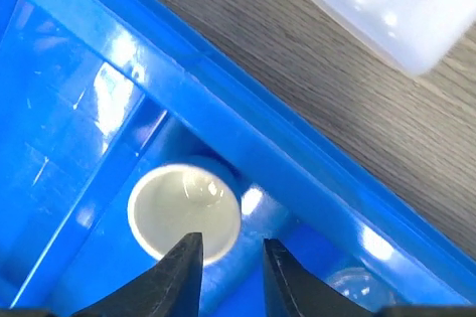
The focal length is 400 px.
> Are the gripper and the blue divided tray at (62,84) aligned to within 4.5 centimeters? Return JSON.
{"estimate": false}
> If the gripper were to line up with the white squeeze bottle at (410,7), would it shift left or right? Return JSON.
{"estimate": "right"}
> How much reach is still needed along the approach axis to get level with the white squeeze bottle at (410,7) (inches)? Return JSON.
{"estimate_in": 1.2}
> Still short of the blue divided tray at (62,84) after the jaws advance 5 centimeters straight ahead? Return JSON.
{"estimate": true}
